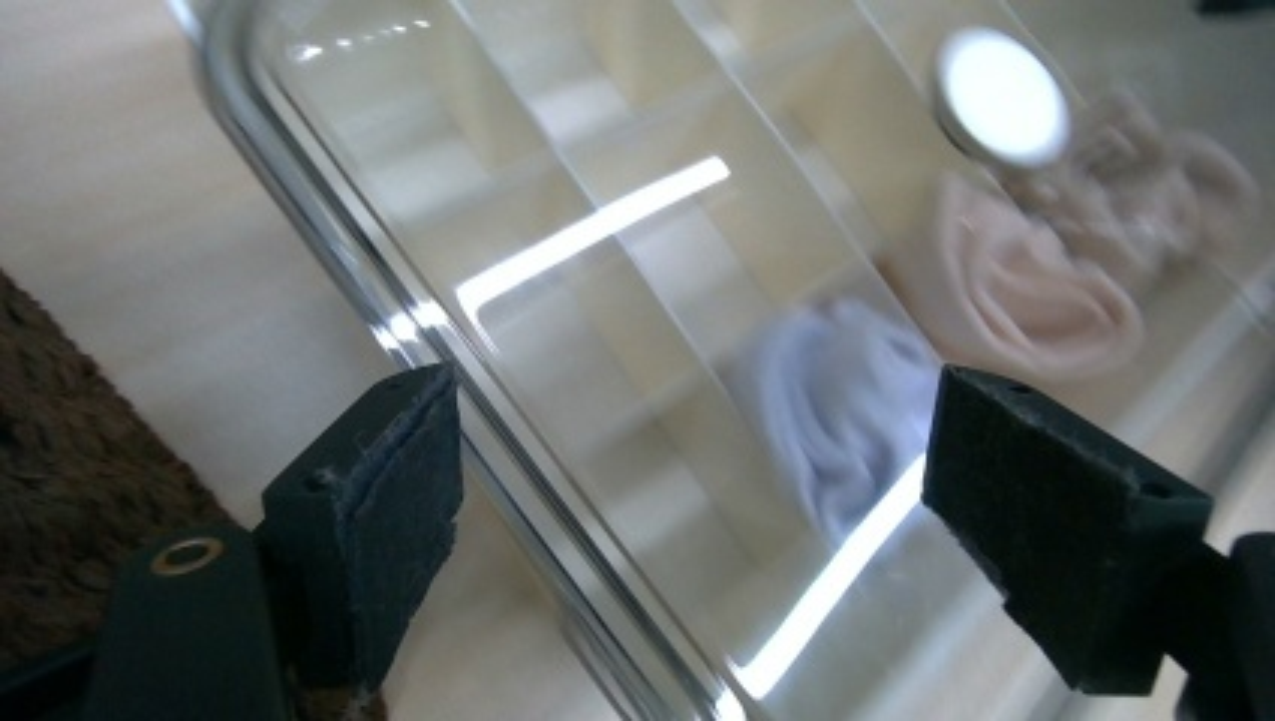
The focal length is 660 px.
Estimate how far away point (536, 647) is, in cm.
17.4
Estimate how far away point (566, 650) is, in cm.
17.6
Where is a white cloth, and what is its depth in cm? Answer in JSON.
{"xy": [834, 374], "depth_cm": 13.6}
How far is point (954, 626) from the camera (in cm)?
20.7
